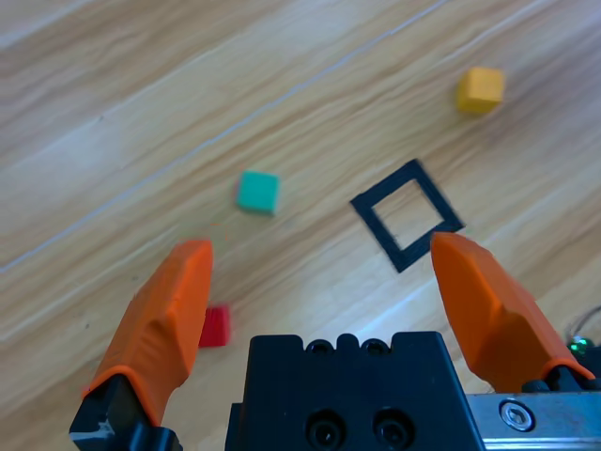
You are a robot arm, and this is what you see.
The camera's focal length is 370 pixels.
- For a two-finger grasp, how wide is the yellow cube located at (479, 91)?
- 5.2 centimeters.
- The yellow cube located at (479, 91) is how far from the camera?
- 42.5 centimeters.
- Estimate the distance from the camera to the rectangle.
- 43.7 centimeters.
